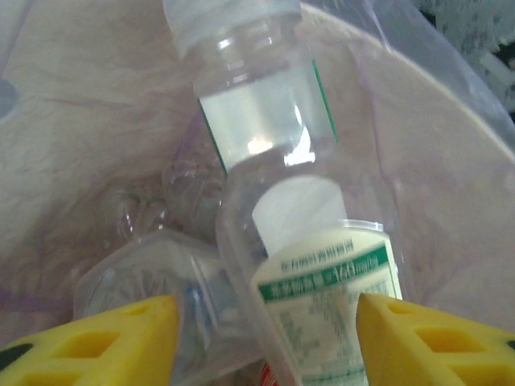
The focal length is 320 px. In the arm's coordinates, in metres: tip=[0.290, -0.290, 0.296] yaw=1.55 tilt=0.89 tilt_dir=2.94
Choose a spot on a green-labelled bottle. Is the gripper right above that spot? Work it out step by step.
Green-labelled bottle: pixel (322, 298)
Where the gripper would land: (263, 312)
Offset right in the image ≈ 0.017 m
Offset up in the image ≈ 0.003 m
Image right, in the arm's axes = (cos(yaw), sin(yaw)) = (cos(1.55), sin(1.55)) = (0.021, 1.000)
Image up, in the arm's axes = (-sin(yaw), cos(yaw)) = (-1.000, 0.021)
Move = offset right * image right + offset up * image up = 0.017 * (0.021, 1.000) + 0.003 * (-1.000, 0.021) = (-0.003, 0.017) m
Goal = tip + move = (0.290, -0.290) + (-0.003, 0.017) = (0.287, -0.273) m
Distance to move = sqrt((-0.003)^2 + 0.017^2) = 0.017 m
Lined up (within 0.02 m)? 0.017 < 0.02, so yes
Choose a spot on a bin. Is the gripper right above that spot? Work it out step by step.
Bin: pixel (451, 202)
Where the gripper would land: (263, 312)
Offset right in the image ≈ 0.082 m
Offset up in the image ≈ 0.044 m
Image right, in the arm's axes = (cos(yaw), sin(yaw)) = (cos(1.55), sin(1.55)) = (0.021, 1.000)
Image up, in the arm's axes = (-sin(yaw), cos(yaw)) = (-1.000, 0.021)
Move = offset right * image right + offset up * image up = 0.082 * (0.021, 1.000) + 0.044 * (-1.000, 0.021) = (-0.042, 0.083) m
Goal = tip + move = (0.290, -0.290) + (-0.042, 0.083) = (0.248, -0.207) m
Distance to move = sqrt((-0.042)^2 + 0.083^2) = 0.093 m
Lined up (within 0.02 m)? 0.093 >= 0.02, so no
